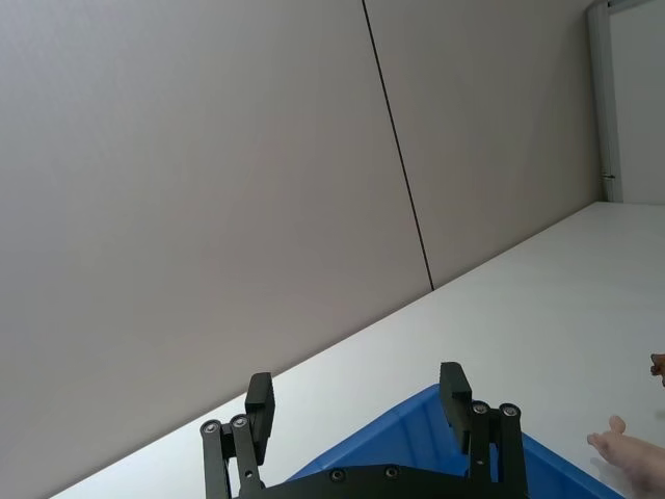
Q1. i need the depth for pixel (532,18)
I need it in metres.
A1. 0.653 m from the camera.

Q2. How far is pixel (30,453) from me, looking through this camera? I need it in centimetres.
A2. About 44.3 cm from the camera.

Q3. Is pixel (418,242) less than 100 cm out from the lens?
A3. Yes

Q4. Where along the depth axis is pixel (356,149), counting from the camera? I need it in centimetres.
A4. About 56.5 cm.

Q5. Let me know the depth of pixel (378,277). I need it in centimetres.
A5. About 61.1 cm.

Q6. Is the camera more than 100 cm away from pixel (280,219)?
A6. No

